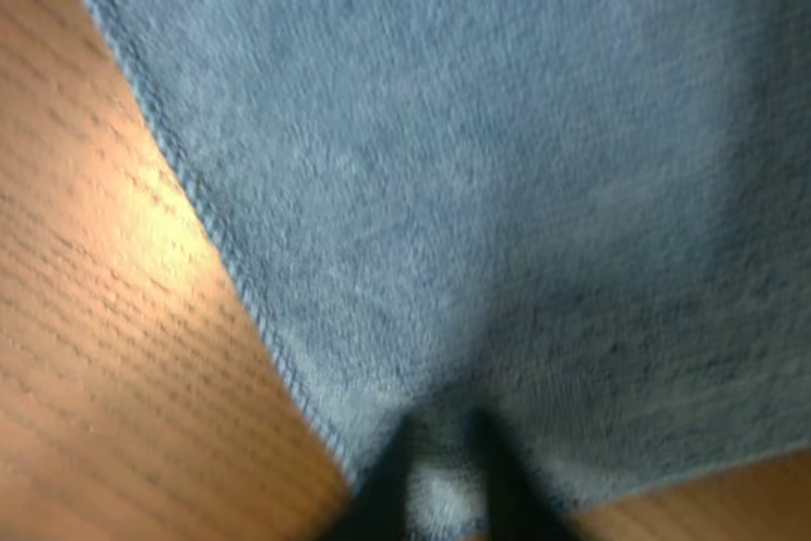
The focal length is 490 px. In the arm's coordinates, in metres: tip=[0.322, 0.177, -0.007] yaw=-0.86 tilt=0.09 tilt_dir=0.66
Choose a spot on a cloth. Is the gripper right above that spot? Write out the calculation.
Cloth: at (559, 208)
Spot straight below the gripper: (439, 432)
Error right in the picture ~ 0.019 m
Error up in the picture ~ 0.047 m
Picture right, in the arm's axes = (cos(yaw), sin(yaw)) = (cos(-0.86), sin(-0.86)) = (0.652, -0.758)
Picture up, in the arm's axes = (-sin(yaw), cos(yaw)) = (0.758, 0.652)
Move = error right * picture right + error up * picture up = 0.019 * (0.652, -0.758) + 0.047 * (0.758, 0.652) = (0.048, 0.016) m
Goal = tip + move = (0.322, 0.177) + (0.048, 0.016) = (0.370, 0.193) m
Length of the move = sqrt(0.048**2 + 0.016**2) = 0.051 m
Lined up (within 0.02 m)? 0.051 >= 0.02, so no
